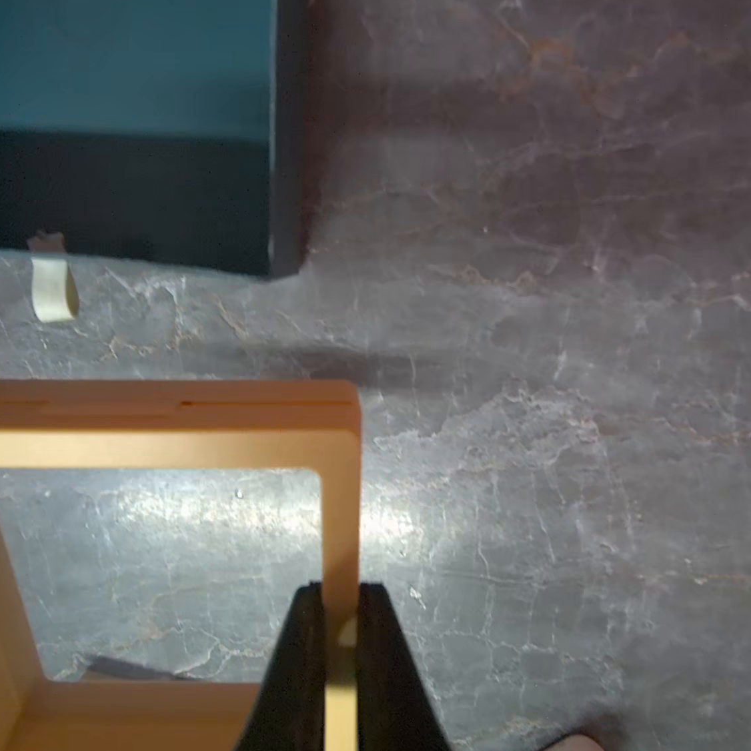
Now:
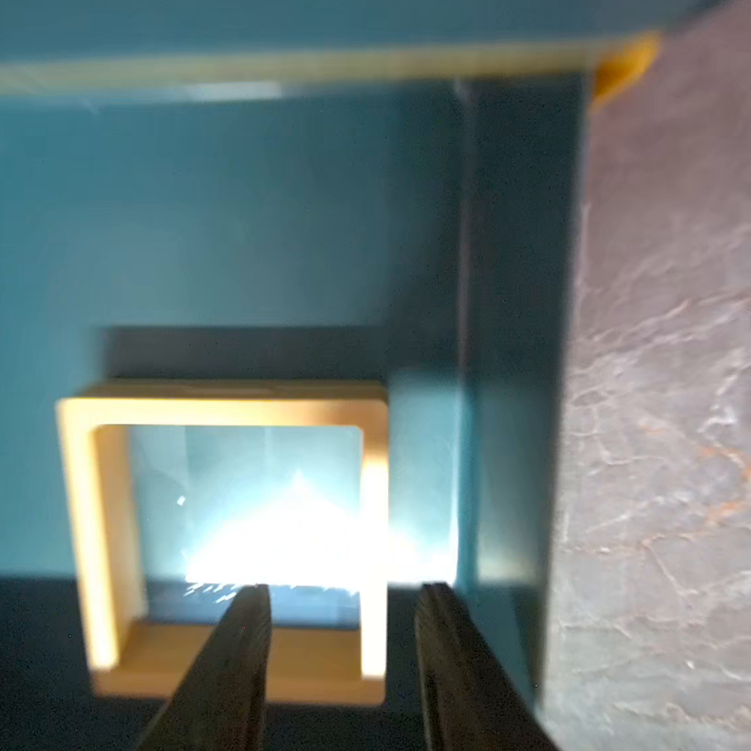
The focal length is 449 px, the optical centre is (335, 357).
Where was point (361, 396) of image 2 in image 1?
moved
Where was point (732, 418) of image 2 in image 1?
[519, 2]
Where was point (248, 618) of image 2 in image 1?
on the gripper
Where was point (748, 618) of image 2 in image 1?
[531, 187]
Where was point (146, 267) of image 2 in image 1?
out of view
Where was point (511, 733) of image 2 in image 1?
on the gripper
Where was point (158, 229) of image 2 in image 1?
out of view
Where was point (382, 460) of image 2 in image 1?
moved
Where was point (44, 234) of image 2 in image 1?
out of view
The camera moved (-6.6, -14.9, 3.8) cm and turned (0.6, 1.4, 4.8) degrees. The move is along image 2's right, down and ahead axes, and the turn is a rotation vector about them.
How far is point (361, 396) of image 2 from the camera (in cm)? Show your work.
Match in image 1: it moved, so can't triangulate
Depth ≈ 12.1 cm
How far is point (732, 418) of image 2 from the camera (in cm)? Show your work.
Match in image 1: (519, 2)
Lens distortion: small, but non-square pixels can throw off triangulation
Depth ≈ 13.7 cm
